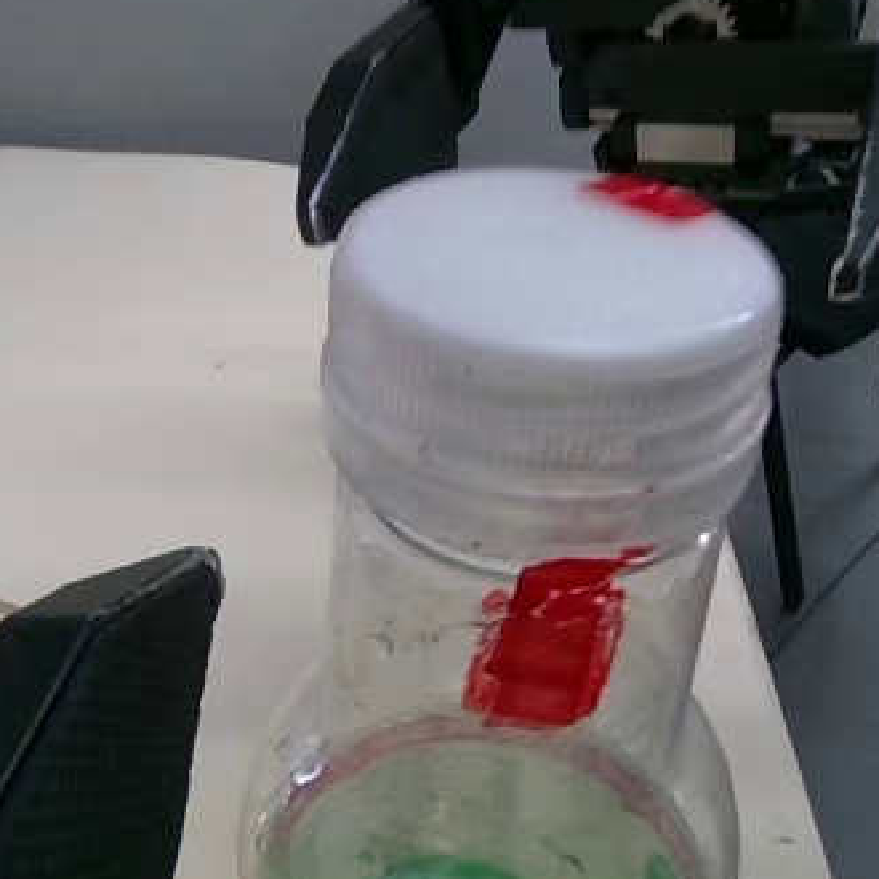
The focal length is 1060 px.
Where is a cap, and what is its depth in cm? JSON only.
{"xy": [550, 352], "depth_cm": 7.2}
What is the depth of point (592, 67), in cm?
19.8
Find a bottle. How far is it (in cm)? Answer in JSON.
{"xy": [478, 310], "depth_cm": 7.5}
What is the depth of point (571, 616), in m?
0.086
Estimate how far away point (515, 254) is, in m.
0.084
